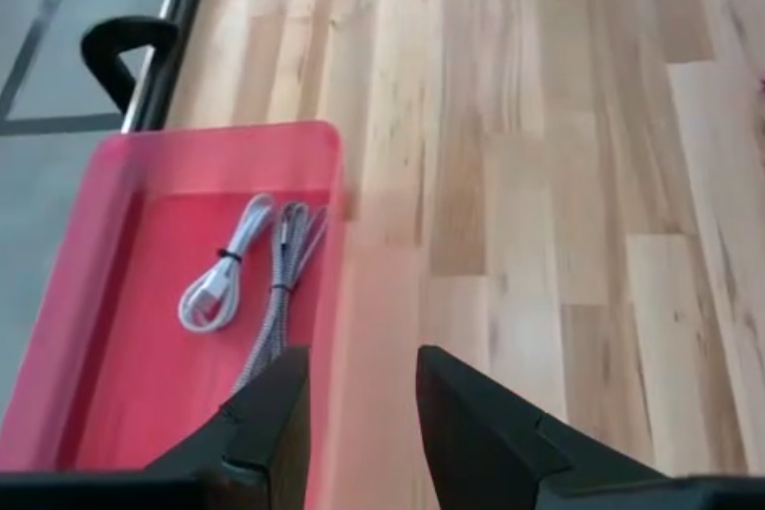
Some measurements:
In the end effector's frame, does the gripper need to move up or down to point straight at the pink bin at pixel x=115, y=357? Down
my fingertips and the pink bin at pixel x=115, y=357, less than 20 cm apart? Nope
